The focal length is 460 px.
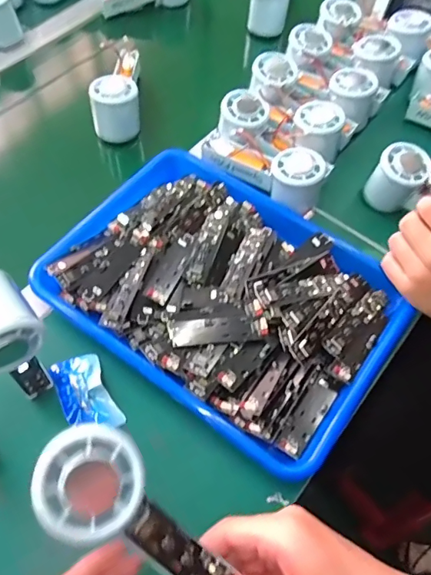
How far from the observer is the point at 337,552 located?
0.263m

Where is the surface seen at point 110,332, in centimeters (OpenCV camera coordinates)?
(-10.0, 4.3, 43.4)

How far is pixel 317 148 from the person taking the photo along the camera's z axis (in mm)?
578

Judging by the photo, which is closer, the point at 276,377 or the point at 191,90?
the point at 276,377

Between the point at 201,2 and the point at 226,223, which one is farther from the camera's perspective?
the point at 201,2

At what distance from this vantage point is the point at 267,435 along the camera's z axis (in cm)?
40.1

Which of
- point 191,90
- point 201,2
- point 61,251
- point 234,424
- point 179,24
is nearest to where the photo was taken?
point 234,424

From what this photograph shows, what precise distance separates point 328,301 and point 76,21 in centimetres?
60.0

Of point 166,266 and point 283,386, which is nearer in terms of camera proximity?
point 283,386

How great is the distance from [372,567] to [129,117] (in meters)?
0.538

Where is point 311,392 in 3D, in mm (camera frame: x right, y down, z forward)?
(90, 100, 438)

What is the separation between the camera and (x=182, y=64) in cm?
113.1

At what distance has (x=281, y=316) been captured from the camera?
1.473ft

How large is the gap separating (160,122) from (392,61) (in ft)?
2.432

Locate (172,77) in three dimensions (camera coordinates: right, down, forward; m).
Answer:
(-0.107, -0.507, 1.166)

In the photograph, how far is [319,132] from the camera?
55.3cm

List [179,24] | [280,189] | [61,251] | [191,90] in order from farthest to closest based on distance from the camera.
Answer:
[191,90], [179,24], [280,189], [61,251]

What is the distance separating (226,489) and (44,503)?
21.3cm

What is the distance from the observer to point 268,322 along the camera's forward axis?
451mm

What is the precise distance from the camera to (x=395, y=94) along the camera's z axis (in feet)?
2.296

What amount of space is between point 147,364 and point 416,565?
928 millimetres

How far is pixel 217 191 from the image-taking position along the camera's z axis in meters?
0.536

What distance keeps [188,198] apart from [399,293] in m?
0.249
